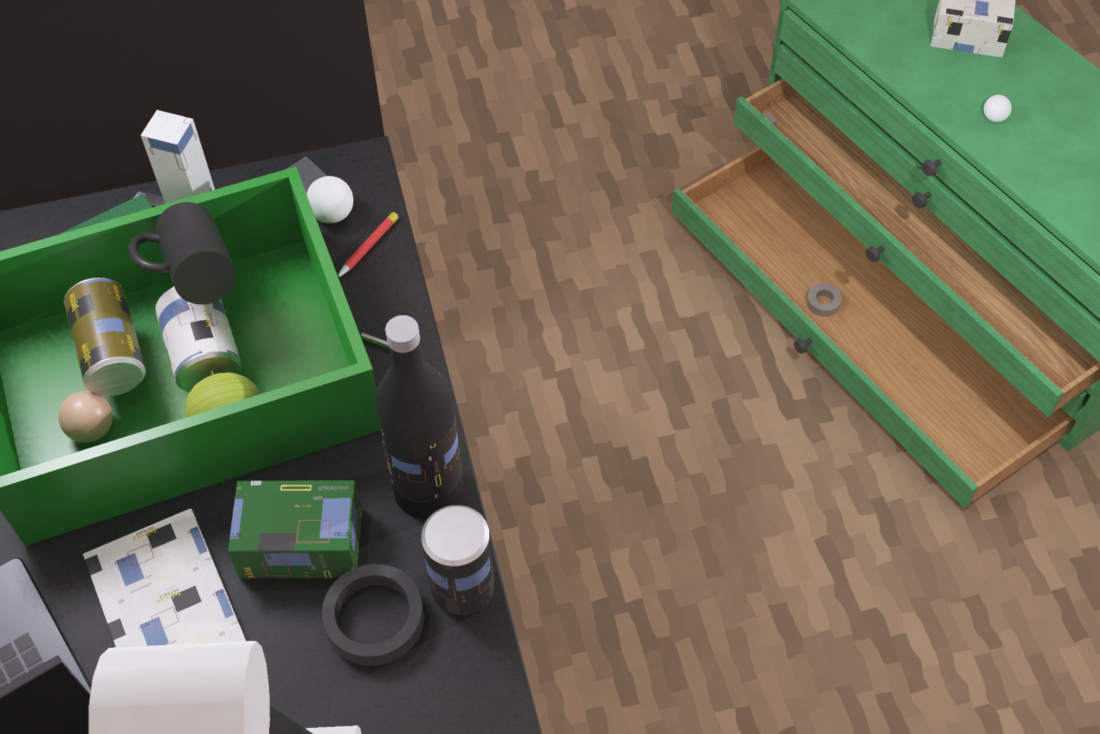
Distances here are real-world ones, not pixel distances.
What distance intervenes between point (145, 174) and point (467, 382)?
73.1 cm

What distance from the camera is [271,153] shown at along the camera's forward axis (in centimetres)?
212.0

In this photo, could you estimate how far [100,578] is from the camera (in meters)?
1.515

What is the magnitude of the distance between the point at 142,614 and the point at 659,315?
4.521 ft

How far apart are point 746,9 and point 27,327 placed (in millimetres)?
1885

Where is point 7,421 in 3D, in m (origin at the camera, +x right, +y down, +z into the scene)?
(-0.599, 0.060, 1.613)

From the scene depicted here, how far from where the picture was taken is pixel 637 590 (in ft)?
7.783

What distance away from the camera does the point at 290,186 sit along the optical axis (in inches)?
66.48

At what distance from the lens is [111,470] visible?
1501 mm

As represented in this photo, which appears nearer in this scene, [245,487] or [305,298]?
[245,487]

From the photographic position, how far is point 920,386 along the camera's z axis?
8.408ft

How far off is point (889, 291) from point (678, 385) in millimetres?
438

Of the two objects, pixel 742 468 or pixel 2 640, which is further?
pixel 742 468

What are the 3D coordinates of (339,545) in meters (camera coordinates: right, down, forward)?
(-0.213, 0.180, 1.477)

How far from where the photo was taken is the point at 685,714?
225.6 cm

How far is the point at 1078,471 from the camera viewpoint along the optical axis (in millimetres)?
2484

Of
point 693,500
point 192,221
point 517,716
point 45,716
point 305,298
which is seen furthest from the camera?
point 693,500

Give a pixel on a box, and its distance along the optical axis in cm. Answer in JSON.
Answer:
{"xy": [176, 156], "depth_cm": 164.0}
